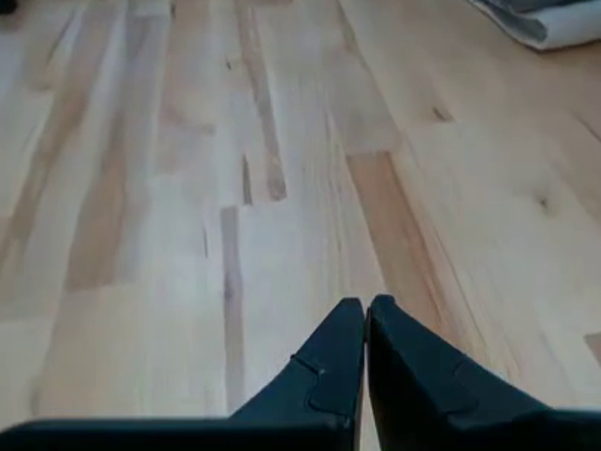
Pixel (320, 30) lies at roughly 46.0 cm from the camera.
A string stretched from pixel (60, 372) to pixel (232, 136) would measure 19.4 cm.
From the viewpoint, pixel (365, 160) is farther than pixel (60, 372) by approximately 9.2 cm.
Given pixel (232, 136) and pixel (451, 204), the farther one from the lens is pixel (232, 136).
